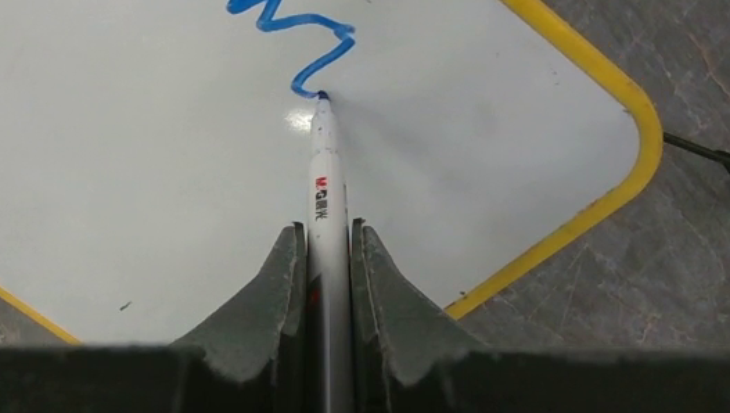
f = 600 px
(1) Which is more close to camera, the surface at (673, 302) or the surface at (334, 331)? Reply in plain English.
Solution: The surface at (334, 331) is closest.
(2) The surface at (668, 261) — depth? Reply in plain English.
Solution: I'd say 0.404 m.
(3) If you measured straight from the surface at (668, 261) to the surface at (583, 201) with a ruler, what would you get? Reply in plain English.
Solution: Around 0.256 m, point to point.
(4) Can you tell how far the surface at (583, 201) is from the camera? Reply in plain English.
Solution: Depth: 0.187 m.
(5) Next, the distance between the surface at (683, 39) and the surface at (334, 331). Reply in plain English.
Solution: roughly 0.377 m
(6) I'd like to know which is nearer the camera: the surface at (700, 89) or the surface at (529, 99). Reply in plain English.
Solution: The surface at (529, 99) is nearer.
